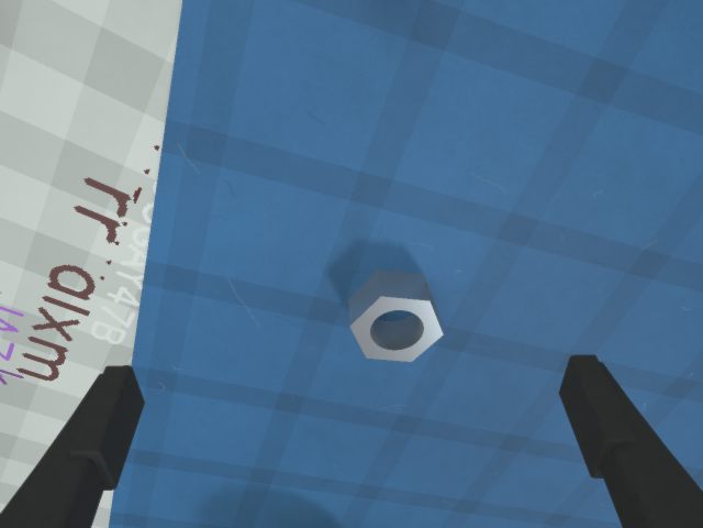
For the fingers to line up with the spot at (9, 458), the hand should shift 0.13 meters left.
The distance separating the nut from the fingertips is 0.07 meters.
Only counting the approach direction, the spot at (203, 492) is forward of the fingertip plane by 0.06 meters.
Counting only the direction the gripper points, the spot at (9, 458) is ahead of the jaw tips by 0.06 meters.
With respect to the fingers, the spot at (203, 492) is located on the left.
The approach depth from the fingertips to the spot at (310, 119) is about 0.06 meters.
